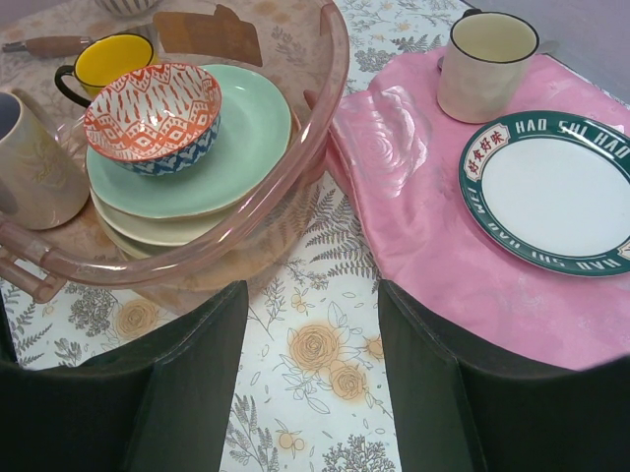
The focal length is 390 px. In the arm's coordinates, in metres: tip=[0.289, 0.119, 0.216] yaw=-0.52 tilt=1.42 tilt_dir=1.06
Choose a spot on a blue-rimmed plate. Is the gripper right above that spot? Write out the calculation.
Blue-rimmed plate: pixel (545, 174)
Going straight down, the gripper lands at: (327, 388)
Offset right in the picture ≈ 0.233 m
Offset up in the picture ≈ 0.206 m
Picture right, in the arm's axes = (cos(yaw), sin(yaw)) = (cos(-0.52), sin(-0.52)) = (0.868, -0.497)
Picture up, in the arm's axes = (-sin(yaw), cos(yaw)) = (0.497, 0.868)
Move = offset right × picture right + offset up × picture up = 0.233 × (0.868, -0.497) + 0.206 × (0.497, 0.868) = (0.305, 0.063) m
New position = tip + move = (0.289, 0.119) + (0.305, 0.063) = (0.594, 0.182) m
Length of the move = √(0.305² + 0.063²) = 0.311 m
Lined up (within 0.02 m)? 0.311 ≥ 0.02, so no
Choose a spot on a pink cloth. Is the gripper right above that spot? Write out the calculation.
Pink cloth: pixel (395, 166)
Going straight down, the gripper lands at: (327, 388)
Offset right in the picture ≈ 0.077 m
Offset up in the picture ≈ 0.223 m
Picture right, in the arm's axes = (cos(yaw), sin(yaw)) = (cos(-0.52), sin(-0.52)) = (0.868, -0.497)
Picture up, in the arm's axes = (-sin(yaw), cos(yaw)) = (0.497, 0.868)
Move = offset right × picture right + offset up × picture up = 0.077 × (0.868, -0.497) + 0.223 × (0.497, 0.868) = (0.178, 0.155) m
New position = tip + move = (0.289, 0.119) + (0.178, 0.155) = (0.467, 0.274) m
Length of the move = √(0.178² + 0.155²) = 0.236 m
Lined up (within 0.02 m)? 0.236 ≥ 0.02, so no
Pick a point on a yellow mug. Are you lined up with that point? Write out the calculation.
Yellow mug: pixel (116, 54)
Going straight down, the gripper lands at: (327, 388)
Offset right in the picture ≈ -0.231 m
Offset up in the picture ≈ 0.345 m
Picture right, in the arm's axes = (cos(yaw), sin(yaw)) = (cos(-0.52), sin(-0.52)) = (0.868, -0.497)
Picture up, in the arm's axes = (-sin(yaw), cos(yaw)) = (0.497, 0.868)
Move = offset right × picture right + offset up × picture up = -0.231 × (0.868, -0.497) + 0.345 × (0.497, 0.868) = (-0.029, 0.414) m
New position = tip + move = (0.289, 0.119) + (-0.029, 0.414) = (0.260, 0.533) m
Length of the move = √((-0.029)² + 0.414²) = 0.415 m
Lined up (within 0.02 m)? 0.415 ≥ 0.02, so no
